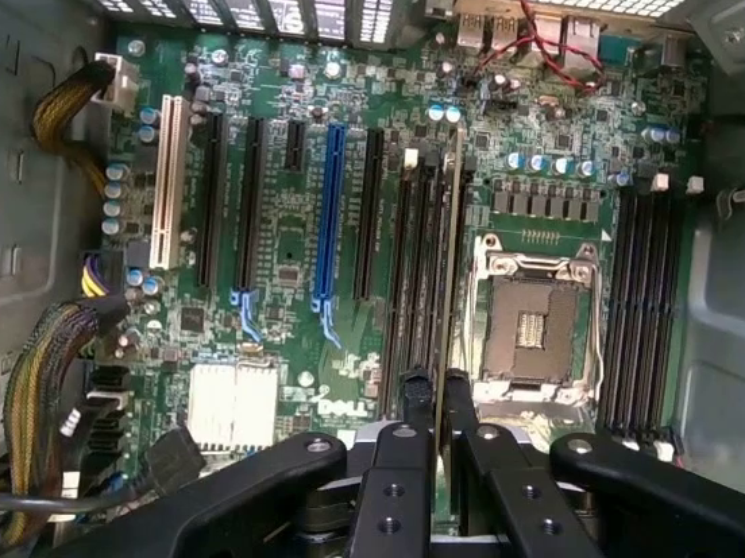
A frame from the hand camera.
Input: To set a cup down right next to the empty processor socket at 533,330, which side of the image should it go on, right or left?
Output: Right
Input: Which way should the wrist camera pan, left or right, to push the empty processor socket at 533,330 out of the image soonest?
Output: Left
